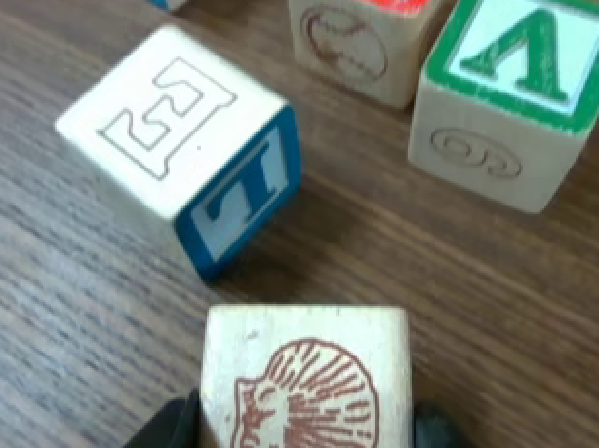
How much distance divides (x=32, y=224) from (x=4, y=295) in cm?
1.6

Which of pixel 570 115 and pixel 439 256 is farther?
pixel 439 256

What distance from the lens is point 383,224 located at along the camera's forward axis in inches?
5.23

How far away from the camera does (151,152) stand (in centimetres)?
10.9

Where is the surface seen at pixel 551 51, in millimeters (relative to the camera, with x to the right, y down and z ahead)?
(45, -31, 112)

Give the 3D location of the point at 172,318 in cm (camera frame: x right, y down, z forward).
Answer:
(-2.5, 1.9, 12.8)

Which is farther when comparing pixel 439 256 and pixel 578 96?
pixel 439 256

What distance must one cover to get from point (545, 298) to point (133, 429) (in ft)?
0.271

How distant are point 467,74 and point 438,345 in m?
0.051

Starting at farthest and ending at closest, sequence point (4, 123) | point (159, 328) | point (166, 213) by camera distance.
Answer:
point (4, 123) → point (159, 328) → point (166, 213)

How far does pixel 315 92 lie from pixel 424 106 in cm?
3.7

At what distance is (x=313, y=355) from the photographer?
0.092 meters

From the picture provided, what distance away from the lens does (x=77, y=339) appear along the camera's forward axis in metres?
0.127

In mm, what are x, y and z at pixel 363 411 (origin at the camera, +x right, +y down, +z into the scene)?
(9, 26, 89)

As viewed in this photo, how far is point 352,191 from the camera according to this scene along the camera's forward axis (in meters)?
0.136

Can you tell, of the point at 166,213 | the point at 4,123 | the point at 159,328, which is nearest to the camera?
the point at 166,213

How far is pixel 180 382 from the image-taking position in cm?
12.2

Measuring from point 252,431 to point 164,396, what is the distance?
0.123 ft

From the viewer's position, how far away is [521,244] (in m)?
0.129

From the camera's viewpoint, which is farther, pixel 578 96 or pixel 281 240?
pixel 281 240

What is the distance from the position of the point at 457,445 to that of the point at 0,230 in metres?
0.107

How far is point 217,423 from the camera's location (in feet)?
0.294

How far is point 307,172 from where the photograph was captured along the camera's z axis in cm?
13.9
